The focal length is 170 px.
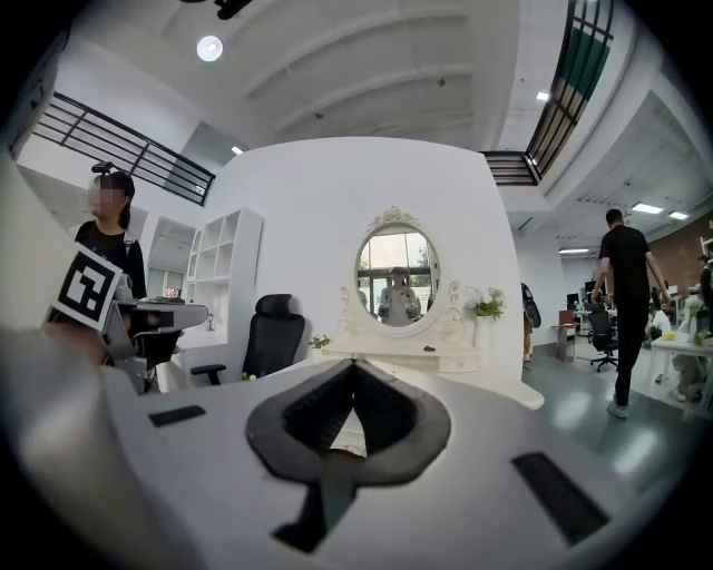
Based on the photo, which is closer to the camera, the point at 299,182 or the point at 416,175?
the point at 416,175

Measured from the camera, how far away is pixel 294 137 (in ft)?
12.002

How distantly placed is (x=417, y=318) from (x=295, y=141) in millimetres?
2192

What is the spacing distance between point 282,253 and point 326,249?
43.0 centimetres

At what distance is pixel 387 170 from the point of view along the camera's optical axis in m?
1.052

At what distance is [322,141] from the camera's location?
4.513 ft

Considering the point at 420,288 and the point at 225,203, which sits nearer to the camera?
the point at 420,288

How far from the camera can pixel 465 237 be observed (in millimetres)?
809

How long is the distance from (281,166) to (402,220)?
1537 millimetres

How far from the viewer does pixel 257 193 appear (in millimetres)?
1590

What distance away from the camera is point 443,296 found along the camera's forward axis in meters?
0.777

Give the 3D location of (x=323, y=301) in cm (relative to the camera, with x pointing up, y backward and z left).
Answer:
(-14.2, -108.2, 21.7)

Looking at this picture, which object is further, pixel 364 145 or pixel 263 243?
pixel 263 243

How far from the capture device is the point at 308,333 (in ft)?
3.572

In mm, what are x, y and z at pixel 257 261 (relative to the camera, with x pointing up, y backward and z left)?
(167, -1387, 894)

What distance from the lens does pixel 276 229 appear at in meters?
1.359

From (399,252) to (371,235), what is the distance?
19.1cm

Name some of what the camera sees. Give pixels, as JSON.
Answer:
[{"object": "mirror", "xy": [398, 266]}]
